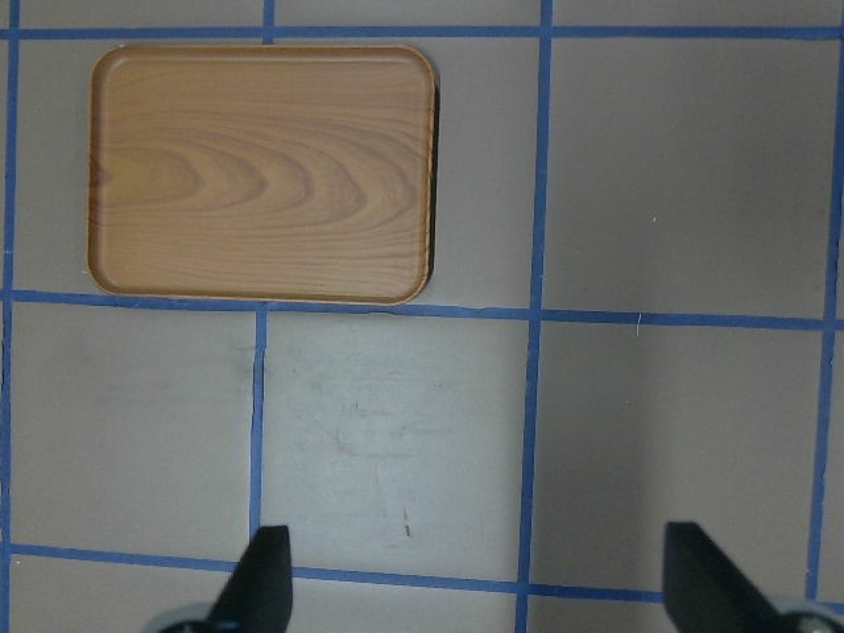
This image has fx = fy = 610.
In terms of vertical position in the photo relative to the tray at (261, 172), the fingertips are further down.
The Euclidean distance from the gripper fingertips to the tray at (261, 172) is 44.9 cm.
